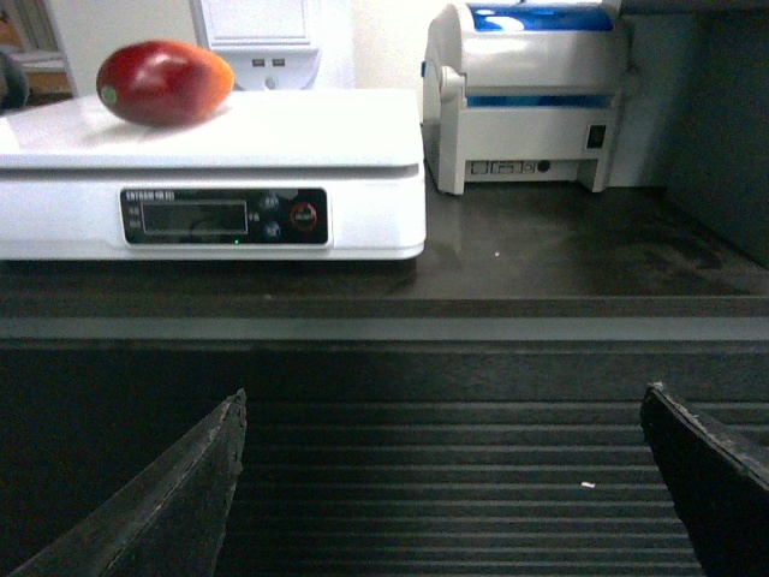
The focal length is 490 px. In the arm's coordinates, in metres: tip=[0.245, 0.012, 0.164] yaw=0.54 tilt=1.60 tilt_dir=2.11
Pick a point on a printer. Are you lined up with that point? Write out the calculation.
Printer: pixel (522, 78)
Going straight down, the gripper lands: below the picture
Gap right in the picture ≈ 0.102 m
Gap up in the picture ≈ 0.398 m
Picture right, in the arm's axes = (cos(yaw), sin(yaw)) = (cos(0.54), sin(0.54)) = (0.858, 0.514)
Picture up, in the arm's axes = (-sin(yaw), cos(yaw)) = (-0.514, 0.858)
Move = gap right × picture right + gap up × picture up = 0.102 × (0.858, 0.514) + 0.398 × (-0.514, 0.858) = (-0.117, 0.394) m
Goal = tip + move = (0.245, 0.012) + (-0.117, 0.394) = (0.128, 0.406) m
Length of the move = √((-0.117)² + 0.394²) = 0.411 m
Lined up (within 0.02 m)? 0.411 ≥ 0.02, so no
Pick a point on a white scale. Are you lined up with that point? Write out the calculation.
White scale: pixel (303, 174)
Going straight down, the gripper lands: below the picture
Gap right in the picture ≈ -0.067 m
Gap up in the picture ≈ 0.222 m
Picture right, in the arm's axes = (cos(yaw), sin(yaw)) = (cos(0.54), sin(0.54)) = (0.858, 0.514)
Picture up, in the arm's axes = (-sin(yaw), cos(yaw)) = (-0.514, 0.858)
Move = gap right × picture right + gap up × picture up = -0.067 × (0.858, 0.514) + 0.222 × (-0.514, 0.858) = (-0.172, 0.156) m
Goal = tip + move = (0.245, 0.012) + (-0.172, 0.156) = (0.073, 0.168) m
Length of the move = √((-0.172)² + 0.156²) = 0.232 m
Lined up (within 0.02 m)? 0.232 ≥ 0.02, so no
